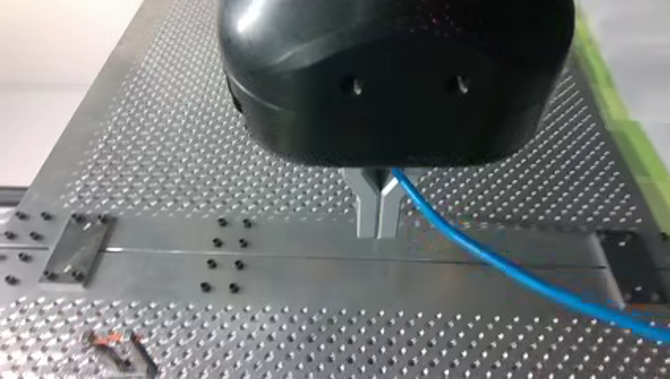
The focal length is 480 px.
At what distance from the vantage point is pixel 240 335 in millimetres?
484

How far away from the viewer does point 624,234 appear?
1.869 ft

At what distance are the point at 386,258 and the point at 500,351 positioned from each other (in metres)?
0.153

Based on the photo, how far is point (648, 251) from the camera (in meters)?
0.556

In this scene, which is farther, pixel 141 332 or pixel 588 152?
pixel 588 152

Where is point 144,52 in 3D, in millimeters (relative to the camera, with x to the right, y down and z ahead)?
(-333, -258, 819)

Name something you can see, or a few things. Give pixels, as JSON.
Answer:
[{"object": "blue cable", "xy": [489, 256]}]

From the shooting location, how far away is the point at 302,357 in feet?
1.540

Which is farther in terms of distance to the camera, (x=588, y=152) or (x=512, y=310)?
(x=588, y=152)

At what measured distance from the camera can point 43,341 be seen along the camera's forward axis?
477 millimetres

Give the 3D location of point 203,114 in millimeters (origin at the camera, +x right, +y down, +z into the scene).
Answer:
(-204, -134, 715)

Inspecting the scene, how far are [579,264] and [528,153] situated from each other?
0.184 meters

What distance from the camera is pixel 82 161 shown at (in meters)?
0.646

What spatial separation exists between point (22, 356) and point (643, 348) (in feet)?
2.008

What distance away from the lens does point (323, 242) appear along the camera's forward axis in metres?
0.562

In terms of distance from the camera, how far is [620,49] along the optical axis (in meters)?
0.851

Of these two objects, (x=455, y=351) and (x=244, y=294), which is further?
(x=244, y=294)

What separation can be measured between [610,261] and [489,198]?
0.500 ft
